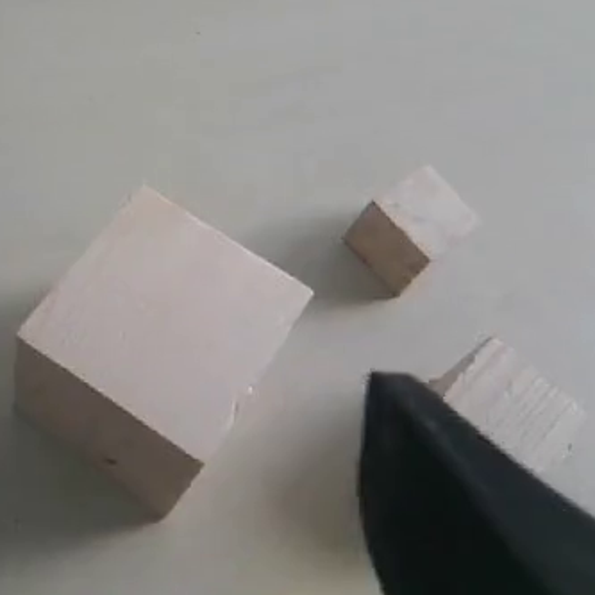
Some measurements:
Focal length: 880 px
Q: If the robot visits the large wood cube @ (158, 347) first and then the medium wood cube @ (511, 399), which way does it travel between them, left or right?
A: Right.
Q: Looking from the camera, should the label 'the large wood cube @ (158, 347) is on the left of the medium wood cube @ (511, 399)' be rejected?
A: No.
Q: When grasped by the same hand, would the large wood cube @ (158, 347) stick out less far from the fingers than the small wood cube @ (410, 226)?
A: No.
